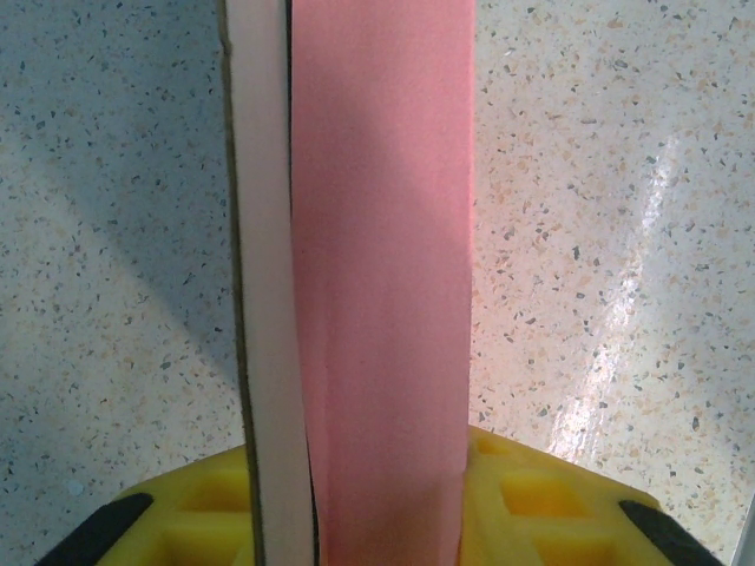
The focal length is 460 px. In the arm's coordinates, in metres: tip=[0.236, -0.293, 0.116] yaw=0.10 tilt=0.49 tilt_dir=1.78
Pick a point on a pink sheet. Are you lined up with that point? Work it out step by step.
Pink sheet: at (381, 117)
Going straight down, the gripper lands at: (383, 451)
Offset right in the picture ~ 0.001 m
Offset up in the picture ~ 0.058 m
Picture right, in the arm's axes = (cos(yaw), sin(yaw)) = (cos(0.10), sin(0.10)) = (0.995, 0.100)
Picture up, in the arm's axes = (-sin(yaw), cos(yaw)) = (-0.100, 0.995)
Move = offset right * picture right + offset up * picture up = 0.001 * (0.995, 0.100) + 0.058 * (-0.100, 0.995) = (-0.005, 0.058) m
New position = tip + move = (0.236, -0.293) + (-0.005, 0.058) = (0.231, -0.235) m
Length of the move = sqrt((-0.005)**2 + 0.058**2) = 0.058 m
Lined up (within 0.02 m)? 0.058 >= 0.02, so no
